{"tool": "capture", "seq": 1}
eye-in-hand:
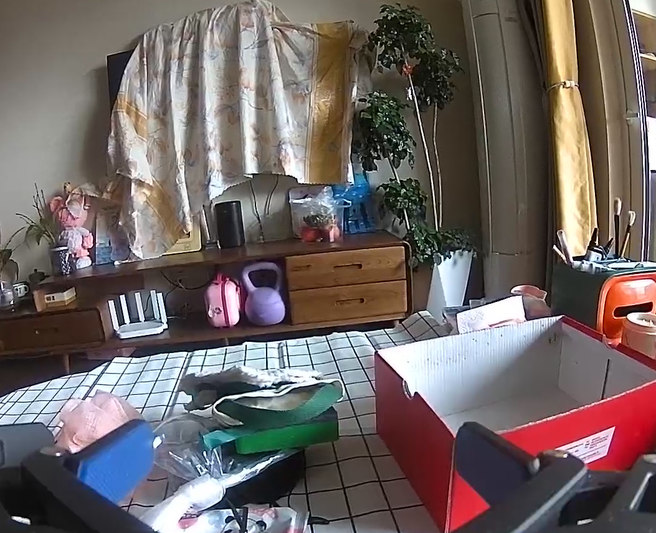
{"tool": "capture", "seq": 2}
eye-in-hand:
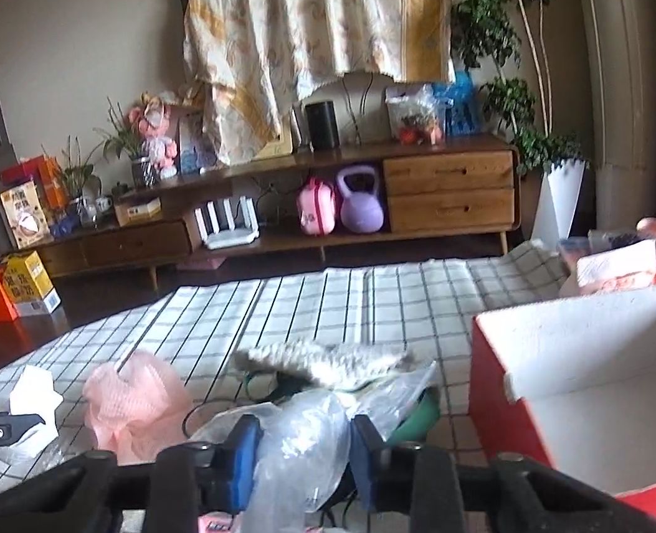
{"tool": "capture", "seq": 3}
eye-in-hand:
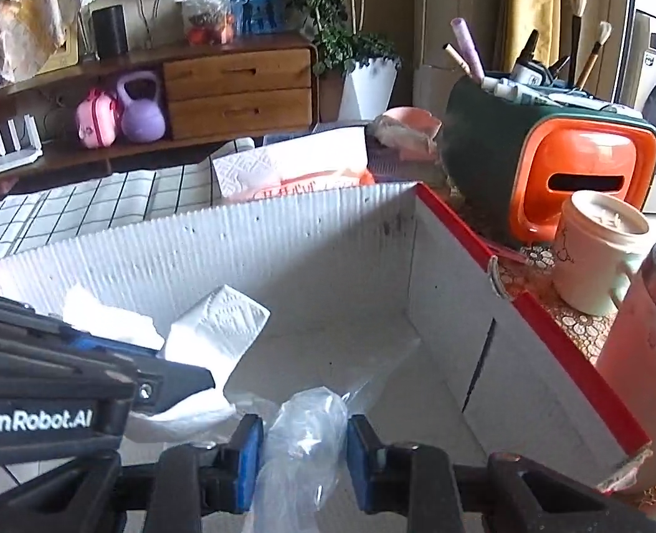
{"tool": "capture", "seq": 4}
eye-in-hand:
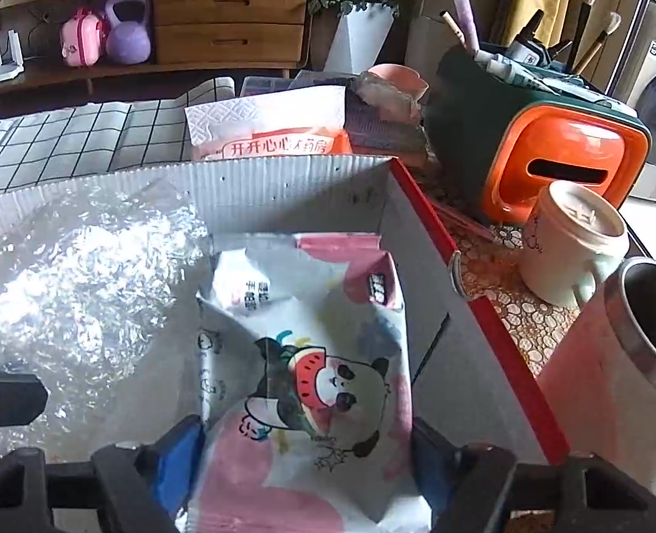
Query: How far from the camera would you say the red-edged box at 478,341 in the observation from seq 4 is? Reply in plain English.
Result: The estimated depth of the red-edged box at 478,341 in the observation from seq 4 from the camera is 0.19m.
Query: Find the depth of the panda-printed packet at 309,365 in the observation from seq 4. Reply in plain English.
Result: The depth at the panda-printed packet at 309,365 in the observation from seq 4 is 0.15m.
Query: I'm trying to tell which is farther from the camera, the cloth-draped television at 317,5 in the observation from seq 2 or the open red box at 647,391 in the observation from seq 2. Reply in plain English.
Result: Between the cloth-draped television at 317,5 in the observation from seq 2 and the open red box at 647,391 in the observation from seq 2, the object deeper in the scene is the cloth-draped television.
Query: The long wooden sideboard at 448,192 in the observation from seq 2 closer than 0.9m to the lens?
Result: Nope
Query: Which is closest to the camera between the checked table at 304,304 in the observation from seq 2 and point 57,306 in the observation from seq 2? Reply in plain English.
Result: Of the checked table at 304,304 in the observation from seq 2 and point 57,306 in the observation from seq 2, the one in front from the camera's view is the checked table at 304,304 in the observation from seq 2.
